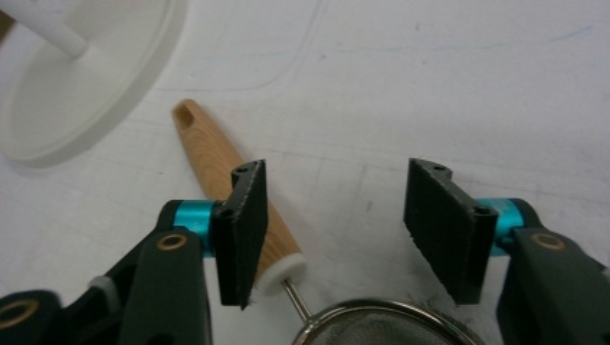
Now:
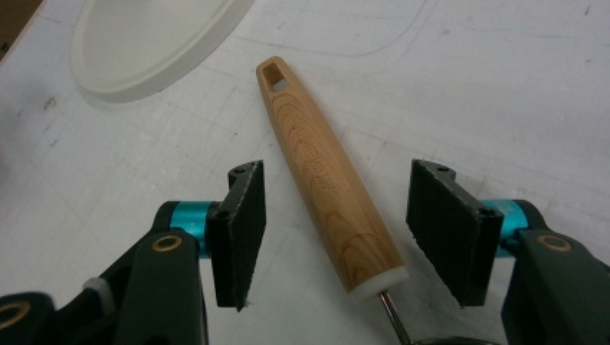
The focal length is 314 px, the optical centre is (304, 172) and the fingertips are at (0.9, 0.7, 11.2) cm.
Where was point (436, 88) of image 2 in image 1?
[321, 102]
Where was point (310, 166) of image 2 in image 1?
[214, 185]
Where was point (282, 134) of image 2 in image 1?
[197, 163]
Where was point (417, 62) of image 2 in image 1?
[304, 84]
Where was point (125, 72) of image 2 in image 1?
[53, 136]
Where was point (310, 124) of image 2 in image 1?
[214, 150]
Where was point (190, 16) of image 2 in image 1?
[111, 76]
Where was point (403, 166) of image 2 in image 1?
[302, 171]
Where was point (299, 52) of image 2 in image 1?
[210, 92]
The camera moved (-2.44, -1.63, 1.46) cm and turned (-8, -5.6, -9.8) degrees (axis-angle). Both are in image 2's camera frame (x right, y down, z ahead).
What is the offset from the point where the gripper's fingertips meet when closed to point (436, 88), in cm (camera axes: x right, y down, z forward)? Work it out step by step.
Match in image 1: (321, 102)
Lens distortion: small
With the camera's turn undone = (321, 102) rotated by (8, 5.6, 9.8) degrees = (370, 60)
Shift in x = 370 - 436 = -66 px
Pixels from centre = 370 - 304 = 66 px
Depth = (focal length · move right - pixels from centre · move ahead) / shift = (314 · (-2.44) - 66 · 1.46) / (-66) = (-766.16 - 96.36) / (-66) = -862.52 / (-66) = 13.1 cm
Right of the camera = (x - centre x) · depth / focal length = (436 - 304) · 13.1 / 314 = 5.5 cm
Down from the camera = (y - centre y) · depth / focal length = (88 - 172) · 13.1 / 314 = -3.5 cm
Offset = (right, down, depth) - fingertips = (5.5, -3.5, 13.1) - (0.9, 0.7, 11.2) = (4.6, -4.2, 1.9) cm
Between the fingers? no
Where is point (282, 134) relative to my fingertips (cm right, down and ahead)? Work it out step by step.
Match in image 1: (197, 163)
Lens distortion: small
With the camera's turn undone = (197, 163) rotated by (8, 5.6, 9.8) degrees = (235, 104)
Shift in x = 235 - 282 = -47 px
Pixels from centre = 235 - 304 = -69 px
Depth = (focal length · move right - pixels from centre · move ahead) / shift = (314 · (-2.44) - (-69) · 1.46) / (-47) = (-766.16 - (-100.74)) / (-47) = -665.42 / (-47) = 14.2 cm
Right of the camera = (x - centre x) · depth / focal length = (282 - 304) · 14.2 / 314 = -1.0 cm
Down from the camera = (y - centre y) · depth / focal length = (134 - 172) · 14.2 / 314 = -1.7 cm
Offset = (right, down, depth) - fingertips = (-1.0, -1.7, 14.2) - (0.9, 0.7, 11.2) = (-1.9, -2.4, 3.0) cm
Between the fingers? no
